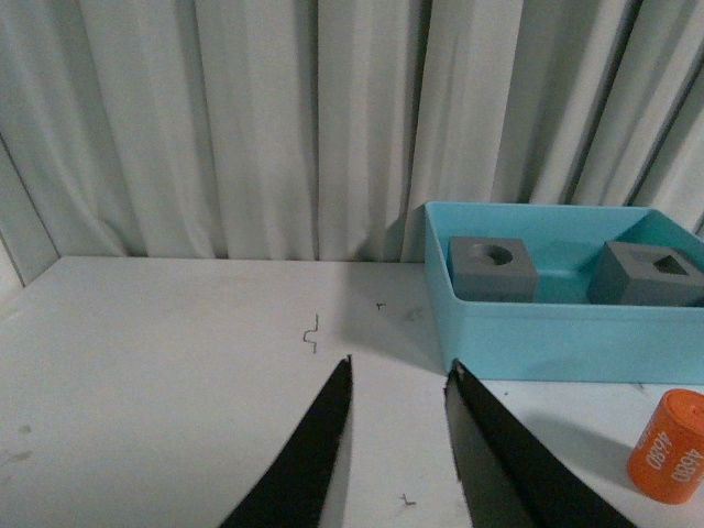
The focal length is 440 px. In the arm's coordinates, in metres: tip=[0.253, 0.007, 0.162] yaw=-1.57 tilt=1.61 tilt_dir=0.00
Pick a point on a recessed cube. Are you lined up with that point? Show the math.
Recessed cube: pixel (492, 270)
Going straight down, the gripper lands: below the picture
Offset right in the picture ≈ 0.154 m
Offset up in the picture ≈ 0.347 m
Picture right, in the arm's axes = (cos(yaw), sin(yaw)) = (cos(-1.57), sin(-1.57)) = (0.001, -1.000)
Picture up, in the arm's axes = (-sin(yaw), cos(yaw)) = (1.000, 0.001)
Move = offset right · picture right + offset up · picture up = 0.154 · (0.001, -1.000) + 0.347 · (1.000, 0.001) = (0.347, -0.154) m
New position = tip + move = (0.253, 0.007) + (0.347, -0.154) = (0.600, -0.147) m
Distance to move = √(0.347² + (-0.154)²) = 0.380 m
Lined up (within 0.02 m)? 0.380 ≥ 0.02, so no
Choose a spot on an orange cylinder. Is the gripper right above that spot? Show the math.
Orange cylinder: pixel (666, 462)
Going straight down, the gripper lands: below the picture
Offset right in the picture ≈ 0.240 m
Offset up in the picture ≈ 0.145 m
Picture right, in the arm's axes = (cos(yaw), sin(yaw)) = (cos(-1.57), sin(-1.57)) = (0.001, -1.000)
Picture up, in the arm's axes = (-sin(yaw), cos(yaw)) = (1.000, 0.001)
Move = offset right · picture right + offset up · picture up = 0.240 · (0.001, -1.000) + 0.145 · (1.000, 0.001) = (0.145, -0.240) m
New position = tip + move = (0.253, 0.007) + (0.145, -0.240) = (0.398, -0.233) m
Distance to move = √(0.145² + (-0.240)²) = 0.280 m
Lined up (within 0.02 m)? 0.280 ≥ 0.02, so no
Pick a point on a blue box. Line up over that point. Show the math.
Blue box: pixel (561, 338)
Going straight down, the gripper lands: below the picture
Offset right in the picture ≈ 0.201 m
Offset up in the picture ≈ 0.260 m
Picture right, in the arm's axes = (cos(yaw), sin(yaw)) = (cos(-1.57), sin(-1.57)) = (0.001, -1.000)
Picture up, in the arm's axes = (-sin(yaw), cos(yaw)) = (1.000, 0.001)
Move = offset right · picture right + offset up · picture up = 0.201 · (0.001, -1.000) + 0.260 · (1.000, 0.001) = (0.260, -0.201) m
New position = tip + move = (0.253, 0.007) + (0.260, -0.201) = (0.513, -0.194) m
Distance to move = √(0.260² + (-0.201)²) = 0.329 m
Already lined up (within 0.02 m)? 0.329 ≥ 0.02, so no
